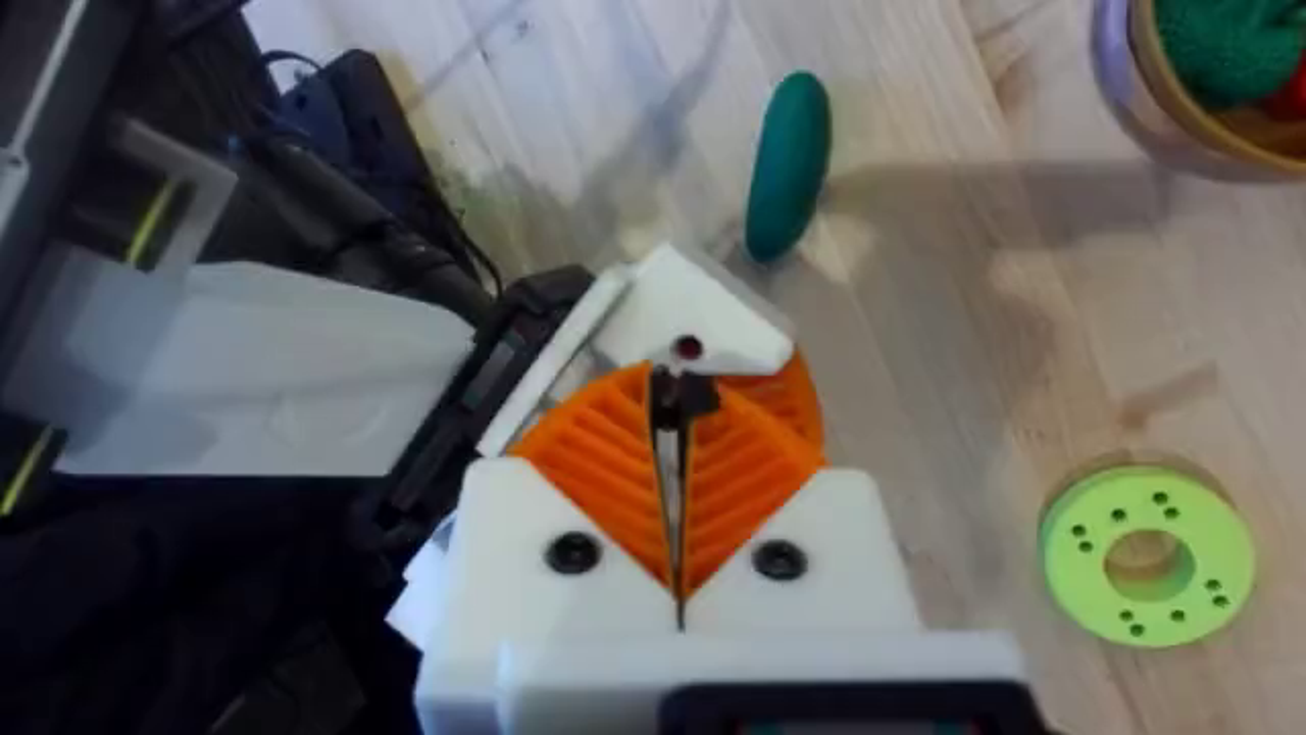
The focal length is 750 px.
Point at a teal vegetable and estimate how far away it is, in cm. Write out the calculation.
Location: (786, 166)
Edges: (771, 262), (809, 72)
Apparent size = √((809 − 771)² + (262 − 72)²) = 194 px
Physical size ≈ 9.0 cm
Depth = focal length × physical size ÷ apparent size = 750 × 9.0 ÷ 194 = 34.8 cm
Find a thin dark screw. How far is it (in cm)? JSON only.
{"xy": [670, 395], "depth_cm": 18.5}
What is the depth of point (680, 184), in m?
0.40
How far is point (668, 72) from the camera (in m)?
0.39
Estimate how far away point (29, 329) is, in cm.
13.8
